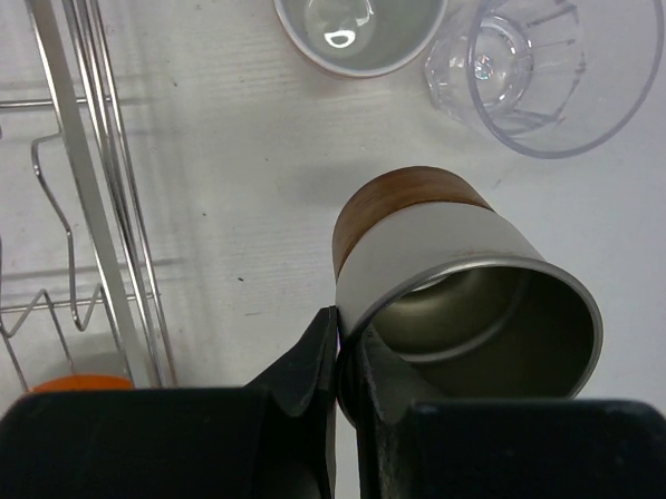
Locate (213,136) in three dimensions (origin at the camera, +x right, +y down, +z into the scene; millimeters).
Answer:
(-69, -66, 256)

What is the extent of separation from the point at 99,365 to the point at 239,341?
9.4 centimetres

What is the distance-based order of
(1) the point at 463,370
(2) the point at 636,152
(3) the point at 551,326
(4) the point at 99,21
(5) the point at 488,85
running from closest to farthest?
1. (3) the point at 551,326
2. (1) the point at 463,370
3. (4) the point at 99,21
4. (5) the point at 488,85
5. (2) the point at 636,152

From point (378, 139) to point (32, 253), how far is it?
0.720ft

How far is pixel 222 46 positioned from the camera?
242 mm

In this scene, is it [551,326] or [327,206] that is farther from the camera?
[327,206]

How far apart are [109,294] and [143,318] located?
0.419 feet

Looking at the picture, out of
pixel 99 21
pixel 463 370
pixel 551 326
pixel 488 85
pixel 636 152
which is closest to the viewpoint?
pixel 551 326

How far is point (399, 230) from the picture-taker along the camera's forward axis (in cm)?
13.5

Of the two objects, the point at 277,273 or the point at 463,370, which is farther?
the point at 277,273

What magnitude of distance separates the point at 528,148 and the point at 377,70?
0.074 meters

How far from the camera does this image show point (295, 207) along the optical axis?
0.274m

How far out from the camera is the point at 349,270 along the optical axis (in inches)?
5.54

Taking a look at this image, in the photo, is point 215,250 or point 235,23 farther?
point 215,250

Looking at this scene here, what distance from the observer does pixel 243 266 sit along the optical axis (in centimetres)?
28.3

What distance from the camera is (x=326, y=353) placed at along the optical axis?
0.102 m

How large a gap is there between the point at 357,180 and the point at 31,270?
8.12 inches

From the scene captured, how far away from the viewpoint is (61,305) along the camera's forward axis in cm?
27.9

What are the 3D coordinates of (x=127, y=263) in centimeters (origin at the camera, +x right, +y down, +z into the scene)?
(-12.1, 0.8, 26.1)

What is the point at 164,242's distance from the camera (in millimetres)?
273

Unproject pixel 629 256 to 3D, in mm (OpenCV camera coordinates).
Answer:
(213, 5, 305)

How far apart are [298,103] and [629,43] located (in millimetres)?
204

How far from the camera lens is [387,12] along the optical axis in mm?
229
